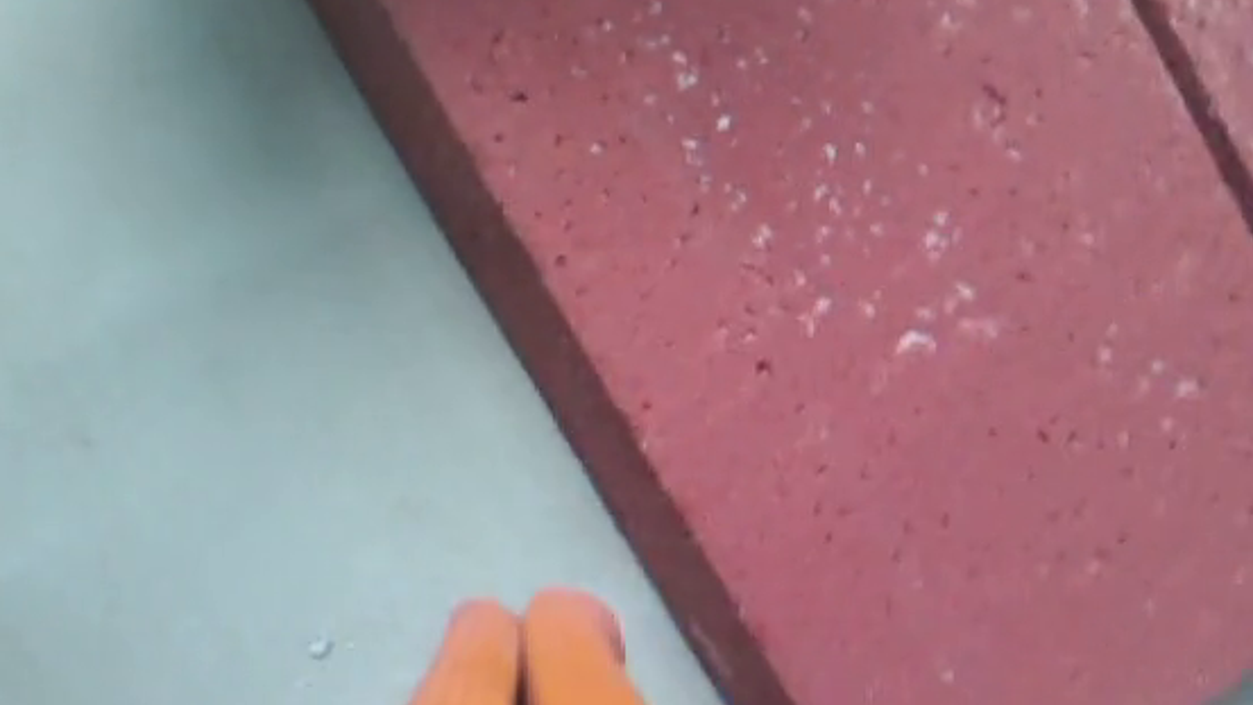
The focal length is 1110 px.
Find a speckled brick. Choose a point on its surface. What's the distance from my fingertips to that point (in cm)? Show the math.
Where the fingertips would meet: pixel (527, 681), depth ~ 12.0 cm
Speckled brick: pixel (844, 223), depth ~ 18.7 cm
Forward = object depth - fingertip depth = 18.7 - 12.0 = 6.7 cm
Right of the fingertips ~ 5.2 cm
Down from the fingertips ~ -5.9 cm
Total distance = sqrt(forward**2 + right**2 + down**2) = sqrt(6.7**2 + 5.2**2 + (-5.9)**2) = 10.3 cm
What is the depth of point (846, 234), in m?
0.19
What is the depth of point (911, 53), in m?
0.19
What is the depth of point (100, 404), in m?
0.20
